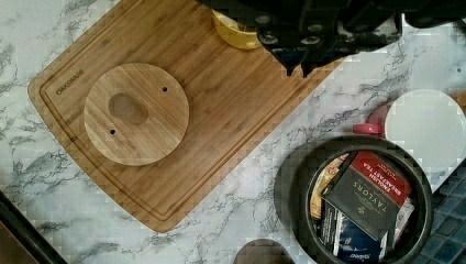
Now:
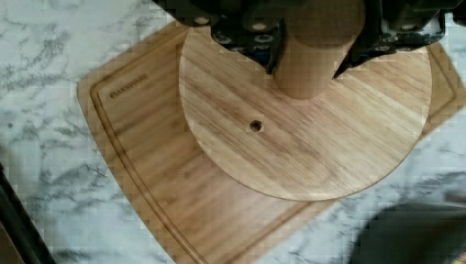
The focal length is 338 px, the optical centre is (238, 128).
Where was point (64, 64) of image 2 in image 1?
[14, 72]
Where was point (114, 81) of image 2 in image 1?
[58, 81]
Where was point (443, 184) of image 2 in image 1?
[340, 121]
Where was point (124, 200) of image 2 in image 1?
[85, 176]
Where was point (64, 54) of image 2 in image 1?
[12, 64]
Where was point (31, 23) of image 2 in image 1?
out of view
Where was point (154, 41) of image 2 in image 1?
[85, 40]
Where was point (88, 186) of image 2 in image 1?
[55, 169]
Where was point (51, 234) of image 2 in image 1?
[32, 213]
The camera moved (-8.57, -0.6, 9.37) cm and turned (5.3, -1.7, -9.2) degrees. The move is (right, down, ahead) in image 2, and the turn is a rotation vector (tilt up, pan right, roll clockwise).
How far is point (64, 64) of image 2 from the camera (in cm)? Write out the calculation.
In image 1: (14, 72)
Lens distortion: small
With the camera's turn undone = (14, 72) rotated by (-5.3, 1.7, 9.2) degrees = (40, 71)
Parallax in x = 40 - 64 = -24 px
Pixels from centre = 40 - 238 = -198 px
Depth = (focal length · move right - pixels from centre · move ahead) / parallax = (338 · (-8.57) - (-198) · 9.37) / (-24) = (-2896.66 - (-1855.26)) / (-24) = -1041.4 / (-24) = 43.4 cm
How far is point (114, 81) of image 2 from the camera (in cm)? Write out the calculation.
In image 1: (58, 81)
Lens distortion: small
With the camera's turn undone = (58, 81) rotated by (-5.3, 1.7, 9.2) degrees = (80, 86)
Parallax in x = 80 - 114 = -34 px
Pixels from centre = 80 - 238 = -158 px
Depth = (focal length · move right - pixels from centre · move ahead) / parallax = (338 · (-8.57) - (-158) · 9.37) / (-34) = (-2896.66 - (-1480.46)) / (-34) = -1416.2 / (-34) = 41.7 cm
